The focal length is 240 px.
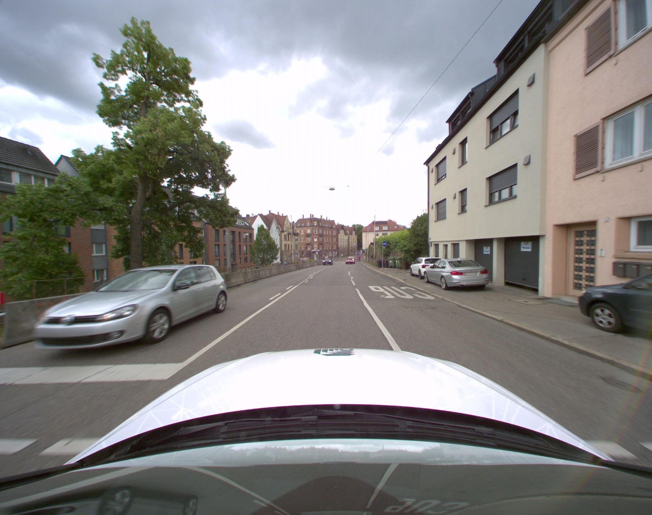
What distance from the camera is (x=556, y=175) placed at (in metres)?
8.22

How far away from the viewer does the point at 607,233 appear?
21.8 ft

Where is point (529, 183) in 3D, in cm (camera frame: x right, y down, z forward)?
(750, -268, 920)

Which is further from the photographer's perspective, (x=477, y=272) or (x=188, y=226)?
(x=188, y=226)

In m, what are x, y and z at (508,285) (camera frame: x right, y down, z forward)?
(8.18, 1.32, 11.20)

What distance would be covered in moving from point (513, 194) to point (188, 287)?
41.2 ft

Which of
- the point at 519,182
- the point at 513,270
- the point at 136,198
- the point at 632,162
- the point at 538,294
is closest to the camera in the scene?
the point at 632,162

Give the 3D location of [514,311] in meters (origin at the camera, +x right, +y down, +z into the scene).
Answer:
(4.97, 1.49, 6.59)

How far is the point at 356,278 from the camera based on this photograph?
17627 mm

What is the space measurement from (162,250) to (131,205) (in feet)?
10.2

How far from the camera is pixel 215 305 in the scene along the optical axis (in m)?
6.85

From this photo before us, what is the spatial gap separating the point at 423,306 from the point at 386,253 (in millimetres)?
26805

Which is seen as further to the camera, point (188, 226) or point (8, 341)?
point (188, 226)

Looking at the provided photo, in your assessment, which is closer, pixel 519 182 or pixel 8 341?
pixel 8 341

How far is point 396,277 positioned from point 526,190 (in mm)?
9416

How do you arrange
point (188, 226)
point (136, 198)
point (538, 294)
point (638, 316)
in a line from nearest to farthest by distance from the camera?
point (638, 316), point (538, 294), point (136, 198), point (188, 226)

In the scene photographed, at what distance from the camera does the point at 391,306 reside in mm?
7338

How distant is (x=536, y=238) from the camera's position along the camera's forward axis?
9.70 metres

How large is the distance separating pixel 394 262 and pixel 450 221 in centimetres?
1486

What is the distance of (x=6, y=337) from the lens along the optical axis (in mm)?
4917

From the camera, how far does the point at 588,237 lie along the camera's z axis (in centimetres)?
745

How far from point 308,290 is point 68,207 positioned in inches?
405

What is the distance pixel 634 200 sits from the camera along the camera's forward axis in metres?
6.01
